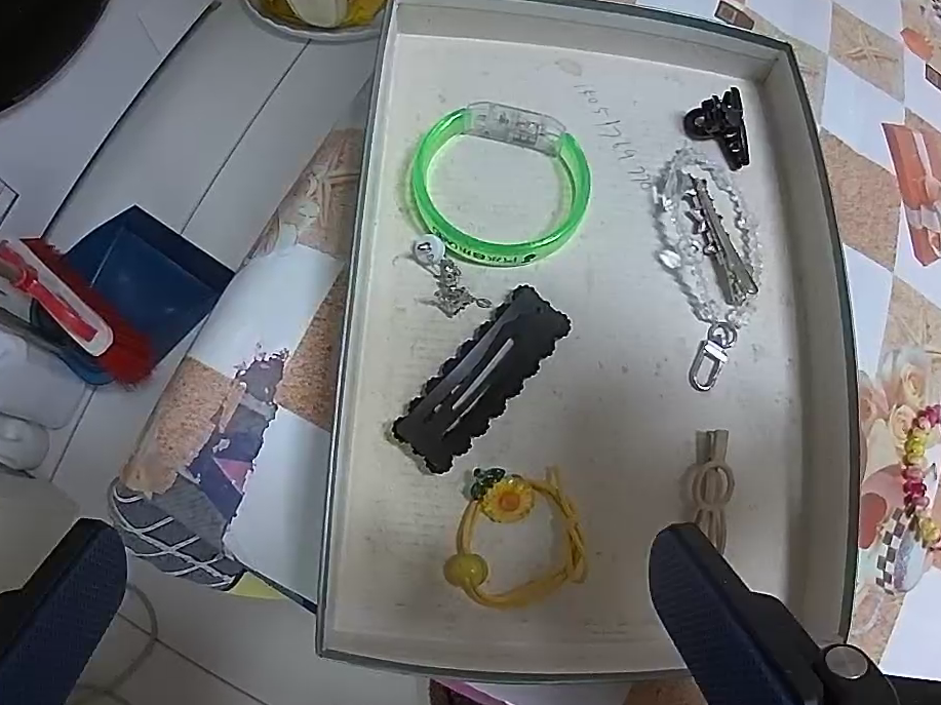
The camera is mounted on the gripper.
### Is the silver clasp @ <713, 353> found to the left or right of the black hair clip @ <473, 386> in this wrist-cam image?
right

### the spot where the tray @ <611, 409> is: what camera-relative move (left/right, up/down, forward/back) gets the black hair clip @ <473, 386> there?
right by 5.7 cm, then down by 1.0 cm, then back by 0.2 cm

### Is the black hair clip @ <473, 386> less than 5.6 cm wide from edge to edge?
yes

